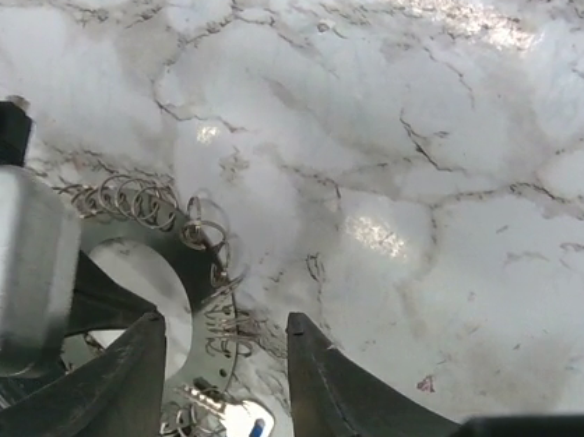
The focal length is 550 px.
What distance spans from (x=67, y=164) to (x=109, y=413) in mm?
259

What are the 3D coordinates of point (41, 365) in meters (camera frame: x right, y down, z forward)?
(-0.053, 0.031, 0.110)

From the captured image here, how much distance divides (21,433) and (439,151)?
186mm

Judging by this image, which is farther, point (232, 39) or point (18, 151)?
point (232, 39)

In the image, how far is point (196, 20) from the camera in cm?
26.1

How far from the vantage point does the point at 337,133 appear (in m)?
0.237

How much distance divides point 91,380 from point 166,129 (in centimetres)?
20.1

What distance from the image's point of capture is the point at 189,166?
273mm

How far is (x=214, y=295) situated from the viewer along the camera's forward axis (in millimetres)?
276

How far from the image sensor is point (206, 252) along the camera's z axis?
275 millimetres

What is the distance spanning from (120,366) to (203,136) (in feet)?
0.594

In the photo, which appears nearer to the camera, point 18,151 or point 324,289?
point 18,151

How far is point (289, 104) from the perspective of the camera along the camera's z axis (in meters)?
0.245

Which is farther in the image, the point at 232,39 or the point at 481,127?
the point at 232,39

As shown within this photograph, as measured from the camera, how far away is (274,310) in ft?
0.860

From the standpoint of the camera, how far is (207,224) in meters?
0.273

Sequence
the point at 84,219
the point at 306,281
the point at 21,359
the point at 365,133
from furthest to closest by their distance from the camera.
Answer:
the point at 84,219 > the point at 306,281 > the point at 365,133 > the point at 21,359

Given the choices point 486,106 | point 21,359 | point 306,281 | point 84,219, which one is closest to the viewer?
point 21,359

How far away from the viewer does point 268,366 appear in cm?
26.7

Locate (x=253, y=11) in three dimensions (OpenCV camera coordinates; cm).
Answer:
(-1.7, -9.1, 24.7)

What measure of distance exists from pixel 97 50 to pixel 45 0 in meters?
0.048

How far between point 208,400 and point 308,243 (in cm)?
10.7

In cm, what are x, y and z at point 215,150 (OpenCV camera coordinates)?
(-3.7, -3.3, 26.5)
